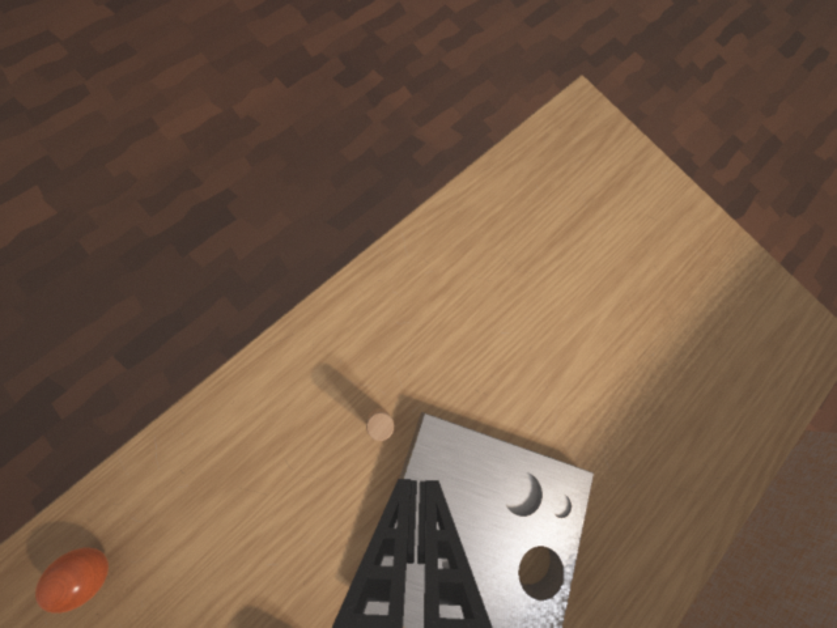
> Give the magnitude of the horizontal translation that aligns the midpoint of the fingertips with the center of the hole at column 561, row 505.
Roughly 7.3 inches
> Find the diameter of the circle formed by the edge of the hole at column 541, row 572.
Roughly 1.8 inches
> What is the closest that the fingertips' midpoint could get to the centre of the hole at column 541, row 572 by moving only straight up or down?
Roughly 7.7 inches
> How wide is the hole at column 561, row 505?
Roughly 0.9 inches
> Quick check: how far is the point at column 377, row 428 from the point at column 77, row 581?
Roughly 10.2 inches
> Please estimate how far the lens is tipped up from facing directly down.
Roughly 14 deg
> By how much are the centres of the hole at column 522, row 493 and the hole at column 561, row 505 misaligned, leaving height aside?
Roughly 1.6 inches
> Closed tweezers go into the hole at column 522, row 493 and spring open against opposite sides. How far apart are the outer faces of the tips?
Roughly 1.6 inches
